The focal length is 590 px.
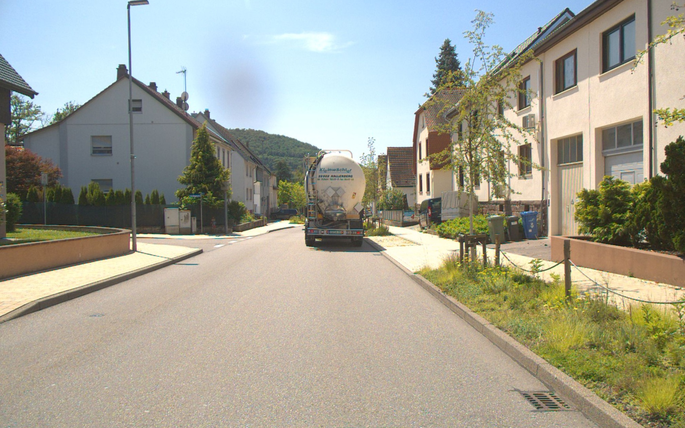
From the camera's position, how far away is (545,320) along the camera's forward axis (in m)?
7.02

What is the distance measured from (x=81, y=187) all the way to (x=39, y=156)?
357 centimetres

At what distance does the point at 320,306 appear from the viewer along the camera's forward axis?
9.63m

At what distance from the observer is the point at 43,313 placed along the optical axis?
9.09m

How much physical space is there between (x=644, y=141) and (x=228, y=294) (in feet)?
40.4

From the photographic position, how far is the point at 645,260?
11207mm

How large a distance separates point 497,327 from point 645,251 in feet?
17.8

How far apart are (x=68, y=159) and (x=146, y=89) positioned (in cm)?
732

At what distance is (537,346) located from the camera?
6.25 metres

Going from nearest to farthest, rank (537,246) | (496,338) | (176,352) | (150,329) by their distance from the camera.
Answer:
1. (176,352)
2. (496,338)
3. (150,329)
4. (537,246)

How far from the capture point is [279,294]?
11.0 m

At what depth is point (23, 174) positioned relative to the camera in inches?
1373

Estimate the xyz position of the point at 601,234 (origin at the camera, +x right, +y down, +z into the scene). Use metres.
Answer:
(6.15, 0.47, 13.90)

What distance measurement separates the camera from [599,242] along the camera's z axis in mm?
13244

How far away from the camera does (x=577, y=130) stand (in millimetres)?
20766

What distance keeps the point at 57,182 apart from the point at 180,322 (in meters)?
38.0

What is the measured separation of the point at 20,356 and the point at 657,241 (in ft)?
38.8

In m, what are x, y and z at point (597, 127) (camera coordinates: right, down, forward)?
(8.38, -2.72, 19.24)

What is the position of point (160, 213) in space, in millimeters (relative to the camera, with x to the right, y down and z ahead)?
(-10797, -28, 34803)

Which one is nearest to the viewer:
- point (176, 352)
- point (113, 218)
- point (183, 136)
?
point (176, 352)

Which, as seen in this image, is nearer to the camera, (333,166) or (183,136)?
(333,166)

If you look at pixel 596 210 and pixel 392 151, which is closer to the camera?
pixel 596 210
